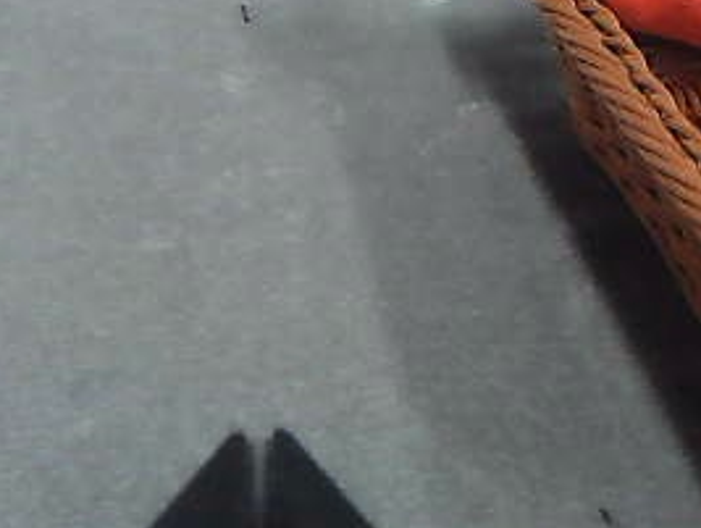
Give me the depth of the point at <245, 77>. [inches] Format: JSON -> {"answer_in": 17.1}
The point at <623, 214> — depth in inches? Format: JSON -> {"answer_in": 14.9}
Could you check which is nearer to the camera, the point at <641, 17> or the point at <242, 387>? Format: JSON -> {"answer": "point at <242, 387>"}
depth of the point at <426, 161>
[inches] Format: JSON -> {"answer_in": 15.6}
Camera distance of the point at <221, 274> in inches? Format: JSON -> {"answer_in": 13.5}
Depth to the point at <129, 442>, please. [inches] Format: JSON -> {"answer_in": 11.4}
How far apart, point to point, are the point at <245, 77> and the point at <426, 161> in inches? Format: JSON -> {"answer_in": 3.2}
